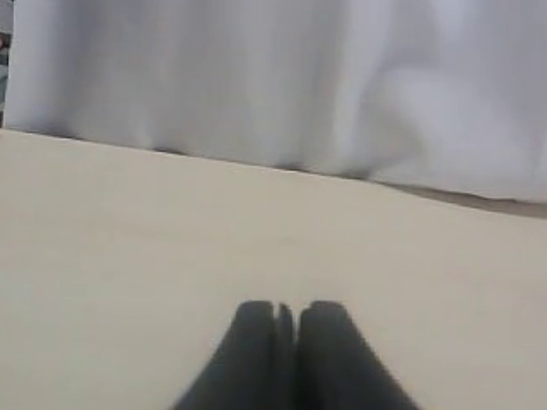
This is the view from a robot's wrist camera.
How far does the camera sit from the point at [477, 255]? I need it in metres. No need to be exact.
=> 0.61 metres.
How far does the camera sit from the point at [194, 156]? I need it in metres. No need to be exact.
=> 0.71 metres.
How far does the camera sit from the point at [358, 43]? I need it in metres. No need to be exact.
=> 0.64 metres.
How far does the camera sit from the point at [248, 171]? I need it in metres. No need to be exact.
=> 0.69 metres.
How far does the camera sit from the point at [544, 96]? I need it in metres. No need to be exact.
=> 0.64 metres.
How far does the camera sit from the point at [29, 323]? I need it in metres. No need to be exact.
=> 0.48 metres.
